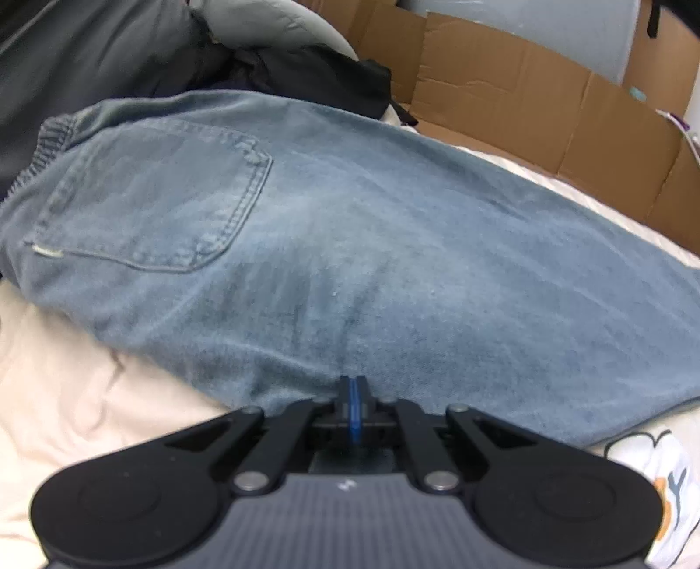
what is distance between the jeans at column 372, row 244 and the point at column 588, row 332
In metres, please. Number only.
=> 0.175
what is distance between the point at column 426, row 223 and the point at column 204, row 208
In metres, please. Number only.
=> 0.160
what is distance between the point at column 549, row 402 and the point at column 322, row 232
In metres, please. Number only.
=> 0.176
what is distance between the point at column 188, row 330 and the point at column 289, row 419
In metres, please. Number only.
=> 0.081
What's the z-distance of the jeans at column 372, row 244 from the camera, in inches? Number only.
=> 8.2
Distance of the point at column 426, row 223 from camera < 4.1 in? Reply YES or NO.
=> NO
